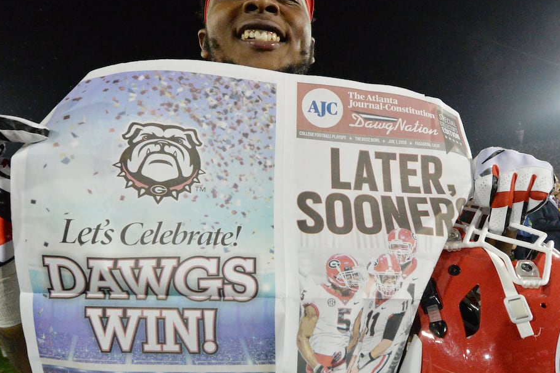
Distance, the red football helmet seen at x=510, y=359 to the white football glove seen at x=510, y=185, in mm? Tell me briefly.
=> roughly 185 mm
Tell me the distance from the viewpoint to the white football glove seen at x=510, y=185. Give it in mm. Tell me briefly.
=> About 585 mm.
Estimate how far from the lens the red football helmet seen at x=510, y=359 is. Give it in mm. Tell me briefly.
=> The red football helmet seen at x=510, y=359 sits about 547 mm away.
